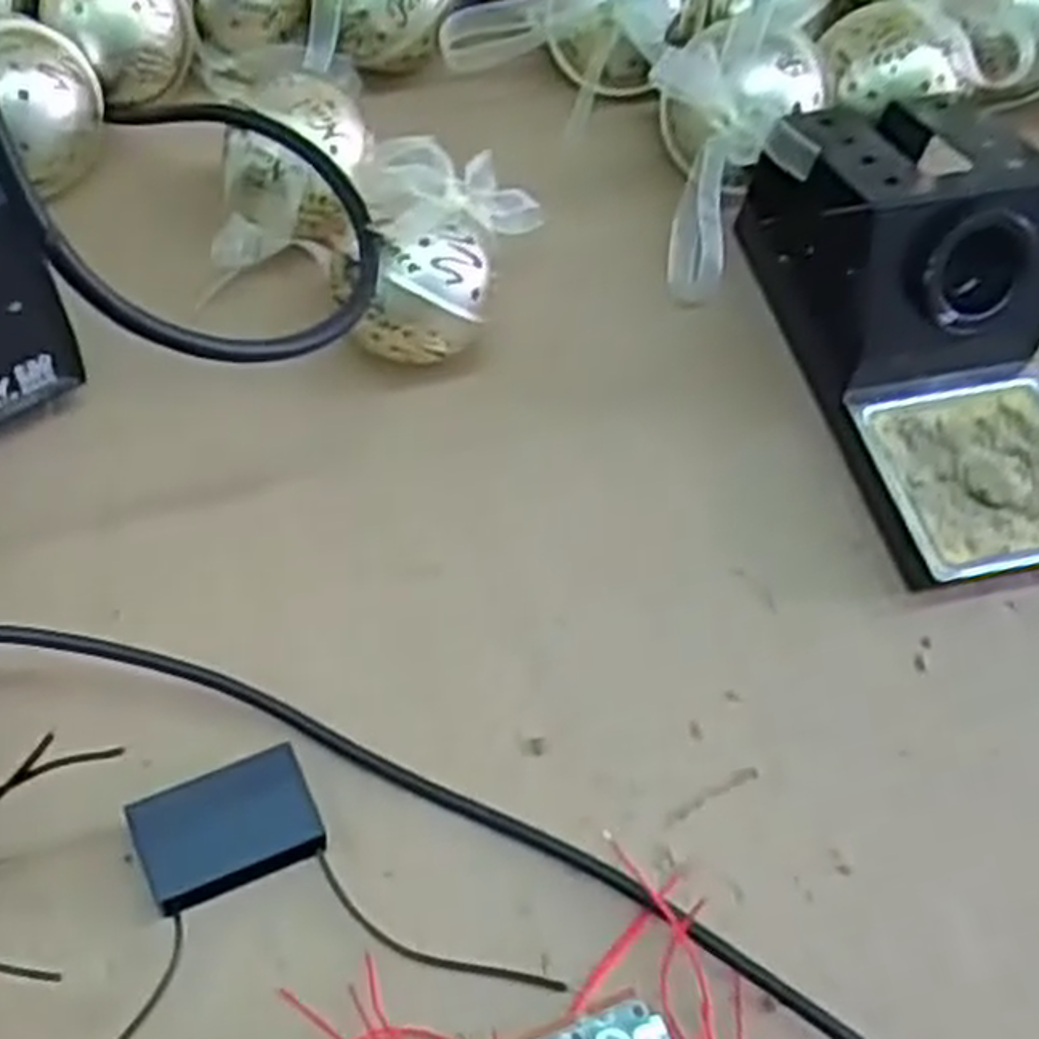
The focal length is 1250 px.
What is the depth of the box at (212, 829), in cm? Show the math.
Edges: (139, 864), (311, 794)
Real size: about 5.1 cm
Size in the image = sqrt((311 - 139)^2 + (864 - 794)^2) = 186 px
Distance from the camera = focal length * real size / size in the image = 1250 * 5.1 / 186 = 34.3 cm
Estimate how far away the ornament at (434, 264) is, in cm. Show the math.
Edges: (426, 135), (426, 365)
Real size: about 7.7 cm
Size in the image = 365 - 135 = 230 px
Distance from the camera = focal length * real size / size in the image = 1250 * 7.7 / 230 = 41.8 cm
